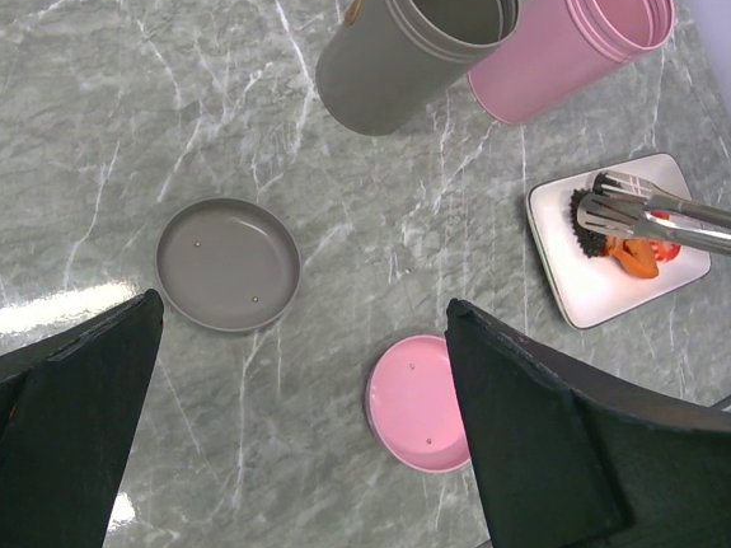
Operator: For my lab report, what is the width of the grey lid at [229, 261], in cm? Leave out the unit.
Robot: 11.4
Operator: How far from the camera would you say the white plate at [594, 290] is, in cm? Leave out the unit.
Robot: 52.6
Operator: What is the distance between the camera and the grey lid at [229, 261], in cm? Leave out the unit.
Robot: 40.5
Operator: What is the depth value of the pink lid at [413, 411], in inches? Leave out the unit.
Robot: 17.1
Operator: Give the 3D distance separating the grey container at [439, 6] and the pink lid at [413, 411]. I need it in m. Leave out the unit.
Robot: 0.348
